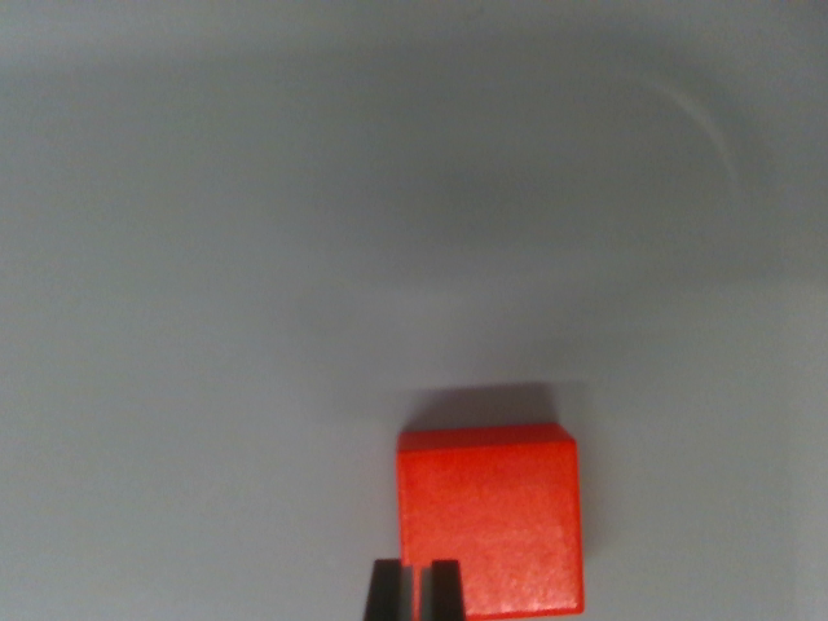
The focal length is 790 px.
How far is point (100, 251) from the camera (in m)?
0.210
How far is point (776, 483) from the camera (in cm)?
22.0
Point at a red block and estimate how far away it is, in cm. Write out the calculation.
Location: (487, 494)
Endpoints: (401, 528), (578, 518)
Size in the image = sqrt((578 - 401)^2 + (528 - 518)^2) = 177 px
Physical size ≈ 4.4 cm
Depth = focal length * physical size / size in the image = 790 * 4.4 / 177 = 19.6 cm
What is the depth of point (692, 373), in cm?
21.8
